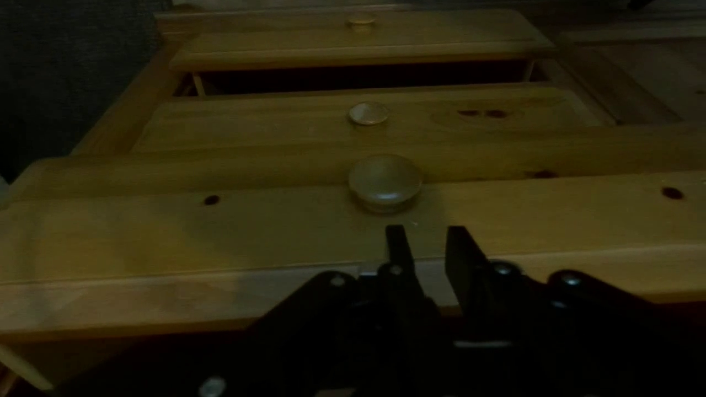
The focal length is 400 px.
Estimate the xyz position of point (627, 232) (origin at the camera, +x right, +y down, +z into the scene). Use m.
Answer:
(0.154, 0.018, 0.229)

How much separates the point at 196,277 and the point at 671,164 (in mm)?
309

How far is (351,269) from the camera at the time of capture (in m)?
0.218

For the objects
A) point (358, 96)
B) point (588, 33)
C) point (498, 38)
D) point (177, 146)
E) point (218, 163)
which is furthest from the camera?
point (588, 33)

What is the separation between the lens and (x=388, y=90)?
0.521 m

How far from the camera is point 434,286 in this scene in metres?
0.211

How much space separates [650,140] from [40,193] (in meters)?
0.431

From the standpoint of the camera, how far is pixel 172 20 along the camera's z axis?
0.727 metres

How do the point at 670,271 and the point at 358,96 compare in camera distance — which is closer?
the point at 670,271

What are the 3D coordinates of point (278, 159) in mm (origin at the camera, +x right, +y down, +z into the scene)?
(-55, -30, 290)

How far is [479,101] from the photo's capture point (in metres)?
0.487

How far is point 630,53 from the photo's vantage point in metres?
0.630

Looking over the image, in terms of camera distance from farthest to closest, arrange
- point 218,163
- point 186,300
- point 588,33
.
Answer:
point 588,33 > point 218,163 > point 186,300

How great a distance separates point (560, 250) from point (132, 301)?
0.232m

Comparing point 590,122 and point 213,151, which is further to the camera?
point 590,122

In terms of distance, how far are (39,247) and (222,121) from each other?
26.1 centimetres

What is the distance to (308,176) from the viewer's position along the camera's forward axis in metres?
0.275

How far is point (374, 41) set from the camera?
0.573m

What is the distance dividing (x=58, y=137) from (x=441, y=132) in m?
0.943

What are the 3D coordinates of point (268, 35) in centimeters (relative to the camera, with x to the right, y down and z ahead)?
(-12.8, -24.3, 59.7)

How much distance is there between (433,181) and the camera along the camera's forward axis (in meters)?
0.265

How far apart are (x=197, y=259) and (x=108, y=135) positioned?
0.339 metres

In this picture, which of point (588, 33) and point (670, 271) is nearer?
point (670, 271)
